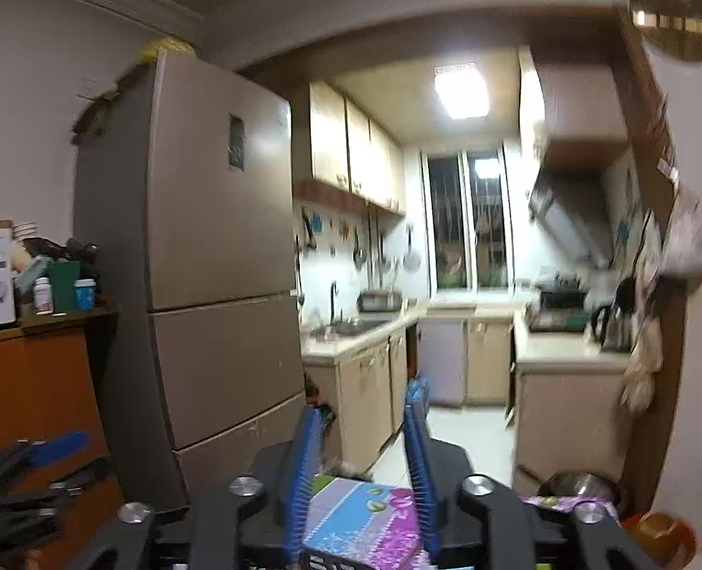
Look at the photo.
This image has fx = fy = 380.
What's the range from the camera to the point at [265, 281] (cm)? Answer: Roughly 112.6 centimeters.
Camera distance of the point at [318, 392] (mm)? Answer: Roughly 1712 millimeters.
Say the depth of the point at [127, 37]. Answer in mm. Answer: Roughly 1180 millimeters.
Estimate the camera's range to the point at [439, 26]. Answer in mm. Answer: Roughly 1140 millimeters.
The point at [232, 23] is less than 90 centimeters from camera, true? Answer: No.
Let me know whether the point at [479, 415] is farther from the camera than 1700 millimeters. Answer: Yes.
